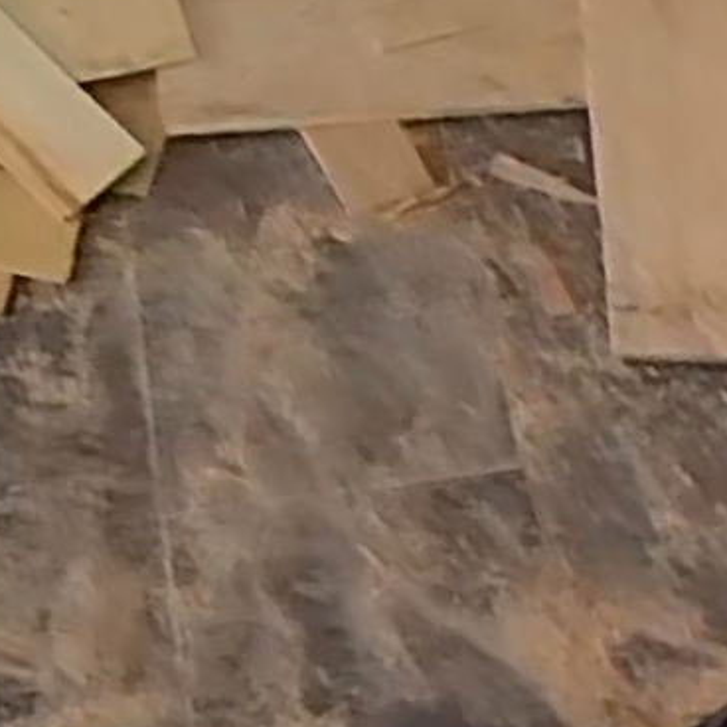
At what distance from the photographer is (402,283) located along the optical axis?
1315 millimetres

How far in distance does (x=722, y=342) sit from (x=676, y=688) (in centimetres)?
31.2

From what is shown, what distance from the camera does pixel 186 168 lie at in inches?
53.66

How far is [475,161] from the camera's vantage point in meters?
1.373

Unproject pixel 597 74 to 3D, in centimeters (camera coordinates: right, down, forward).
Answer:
(21.9, -27.1, 139.4)

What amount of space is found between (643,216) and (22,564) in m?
0.610

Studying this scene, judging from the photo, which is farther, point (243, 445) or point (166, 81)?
point (166, 81)

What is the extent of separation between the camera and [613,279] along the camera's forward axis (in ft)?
4.215

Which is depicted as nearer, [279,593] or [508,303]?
[279,593]

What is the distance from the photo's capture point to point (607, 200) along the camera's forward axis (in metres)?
1.314

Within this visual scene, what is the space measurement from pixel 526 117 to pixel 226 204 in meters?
0.293

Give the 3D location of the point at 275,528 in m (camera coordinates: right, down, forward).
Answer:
(-0.071, 0.134, 1.191)

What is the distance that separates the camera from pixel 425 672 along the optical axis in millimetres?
1138

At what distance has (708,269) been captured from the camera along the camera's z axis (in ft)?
4.220

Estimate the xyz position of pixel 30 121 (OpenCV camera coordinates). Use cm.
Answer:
(-30.4, -22.1, 136.4)

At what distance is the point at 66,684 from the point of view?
3.705 ft

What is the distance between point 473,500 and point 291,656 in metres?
0.201

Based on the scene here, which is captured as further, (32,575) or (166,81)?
(166,81)

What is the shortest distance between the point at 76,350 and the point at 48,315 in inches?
1.79

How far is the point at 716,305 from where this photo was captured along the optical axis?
50.27 inches

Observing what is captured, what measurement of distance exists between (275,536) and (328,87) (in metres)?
0.449
